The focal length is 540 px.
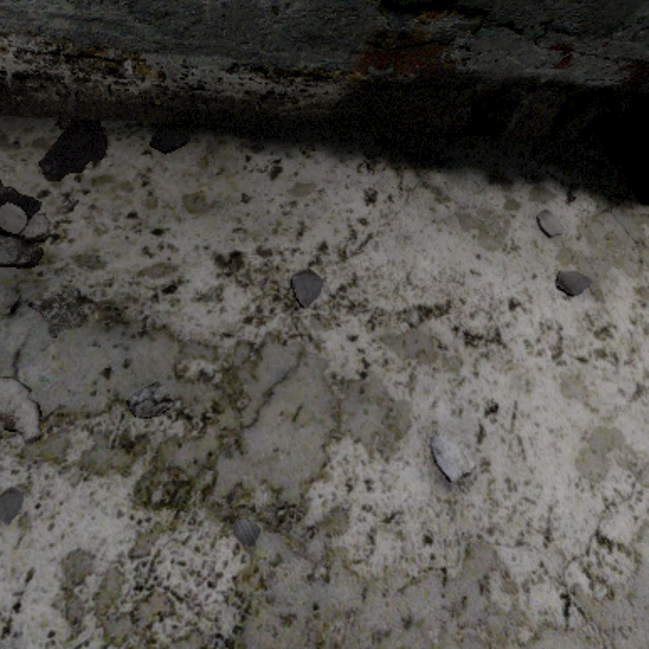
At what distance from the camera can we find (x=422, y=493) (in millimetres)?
2252

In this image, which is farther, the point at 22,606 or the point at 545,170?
the point at 545,170

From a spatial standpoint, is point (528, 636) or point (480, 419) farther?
point (480, 419)

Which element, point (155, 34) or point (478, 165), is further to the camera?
point (478, 165)

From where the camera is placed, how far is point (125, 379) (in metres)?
2.20

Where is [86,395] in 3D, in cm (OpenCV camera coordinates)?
(-95, 27, 215)

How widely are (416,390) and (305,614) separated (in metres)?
0.96

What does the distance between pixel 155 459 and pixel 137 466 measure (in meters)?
0.07

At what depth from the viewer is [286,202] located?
2716 mm

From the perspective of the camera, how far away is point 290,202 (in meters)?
2.72

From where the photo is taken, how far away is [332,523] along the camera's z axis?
214 cm

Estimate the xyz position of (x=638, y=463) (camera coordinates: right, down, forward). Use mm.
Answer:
(1371, 590, 2492)

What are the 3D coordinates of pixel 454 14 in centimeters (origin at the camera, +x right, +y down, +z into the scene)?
(61, -145, 239)

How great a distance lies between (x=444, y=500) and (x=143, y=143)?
87.3 inches

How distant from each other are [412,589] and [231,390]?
1004mm

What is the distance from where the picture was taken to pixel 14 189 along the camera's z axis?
244 cm

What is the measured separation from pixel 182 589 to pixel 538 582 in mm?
1333

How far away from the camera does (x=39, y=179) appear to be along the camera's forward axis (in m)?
2.50

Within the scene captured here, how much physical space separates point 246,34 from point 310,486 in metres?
2.00

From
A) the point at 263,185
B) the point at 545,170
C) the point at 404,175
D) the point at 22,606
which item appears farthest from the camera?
the point at 545,170

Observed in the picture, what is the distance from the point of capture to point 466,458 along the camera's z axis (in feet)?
7.58

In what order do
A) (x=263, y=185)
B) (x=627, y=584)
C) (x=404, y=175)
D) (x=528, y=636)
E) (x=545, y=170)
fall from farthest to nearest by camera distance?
(x=545, y=170), (x=404, y=175), (x=263, y=185), (x=627, y=584), (x=528, y=636)

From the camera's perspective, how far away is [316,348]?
7.93 feet
